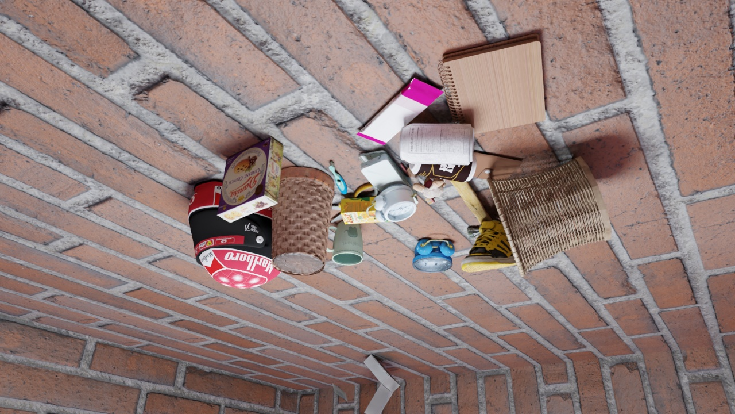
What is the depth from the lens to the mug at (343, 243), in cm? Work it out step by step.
Edge pixels: (343, 221), (343, 265)
Real size across the line of sight ≈ 11.9 cm
Apparent size = 265 - 221 = 44 px
Focal length ≈ 530 px
Depth = focal length · real size / apparent size = 530 · 11.9 / 44 = 143.3 cm
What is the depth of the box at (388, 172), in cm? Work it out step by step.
Edge pixels: (359, 153), (411, 186)
Real size across the line of sight ≈ 13.9 cm
Apparent size = √((411 - 359)² + (186 - 153)²) = 62 px
Depth = focal length · real size / apparent size = 530 · 13.9 / 62 = 118.8 cm
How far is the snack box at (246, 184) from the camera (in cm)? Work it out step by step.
Edge pixels: (279, 142), (218, 216)
Real size across the line of sight ≈ 20.3 cm
Apparent size = √((279 - 218)² + (216 - 142)²) = 96 px
Depth = focal length · real size / apparent size = 530 · 20.3 / 96 = 112.1 cm
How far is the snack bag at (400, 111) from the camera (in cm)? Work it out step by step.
Edge pixels: (370, 140), (429, 84)
Real size across the line of sight ≈ 15.7 cm
Apparent size = √((429 - 370)² + (140 - 84)²) = 81 px
Depth = focal length · real size / apparent size = 530 · 15.7 / 81 = 102.7 cm
